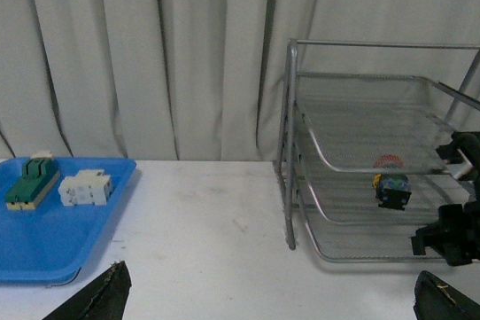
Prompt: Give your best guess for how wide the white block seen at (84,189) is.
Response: I'd put it at 8.4 cm.

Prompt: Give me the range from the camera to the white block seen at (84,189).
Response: About 58.5 cm.

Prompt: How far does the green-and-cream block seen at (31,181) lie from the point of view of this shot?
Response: Depth: 60.9 cm.

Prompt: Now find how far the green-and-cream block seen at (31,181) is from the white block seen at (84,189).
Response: 10.7 cm

